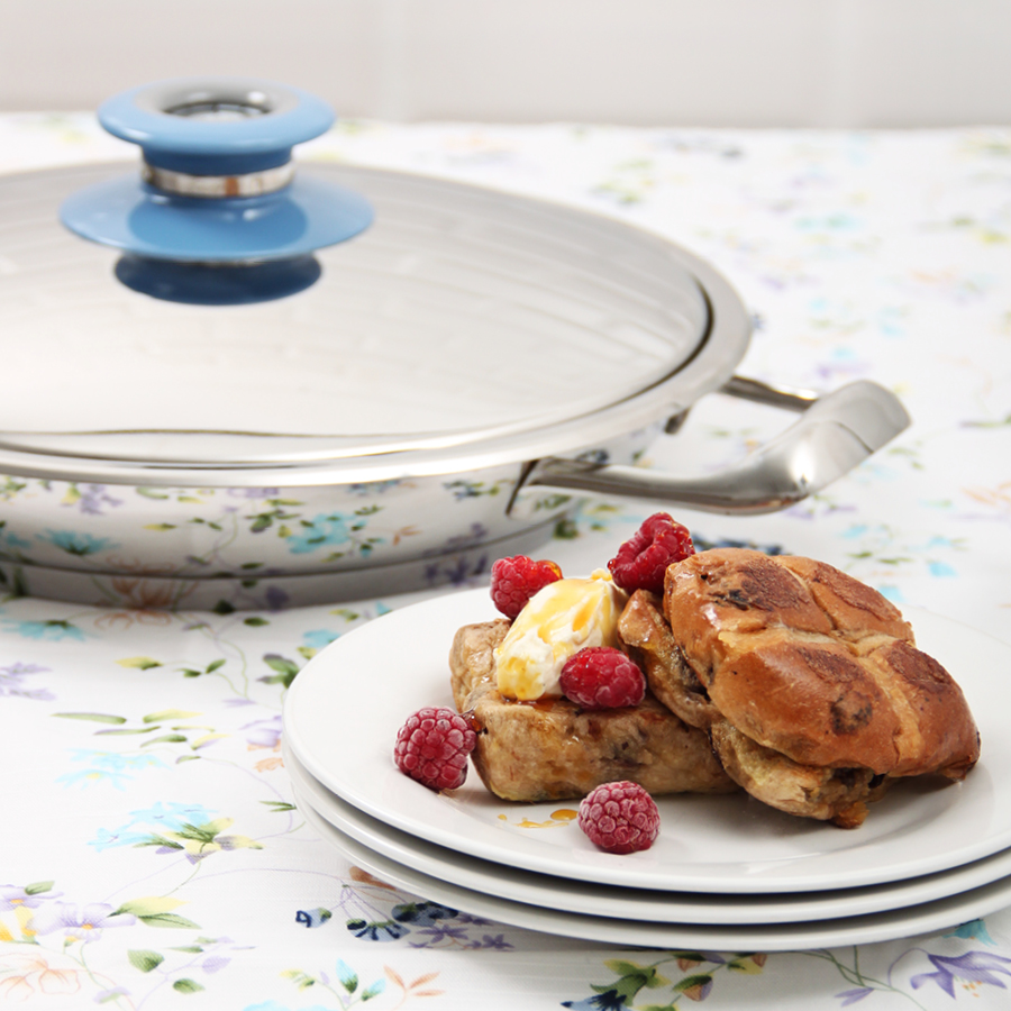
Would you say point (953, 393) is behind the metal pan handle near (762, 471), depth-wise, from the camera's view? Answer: yes
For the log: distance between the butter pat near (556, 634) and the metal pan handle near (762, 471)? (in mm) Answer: 137 millimeters
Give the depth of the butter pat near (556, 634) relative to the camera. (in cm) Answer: 50.6 centimeters
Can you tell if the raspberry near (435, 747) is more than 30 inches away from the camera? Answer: no
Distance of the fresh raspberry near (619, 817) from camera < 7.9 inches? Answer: no
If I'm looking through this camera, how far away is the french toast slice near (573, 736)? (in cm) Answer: 49.4 centimeters
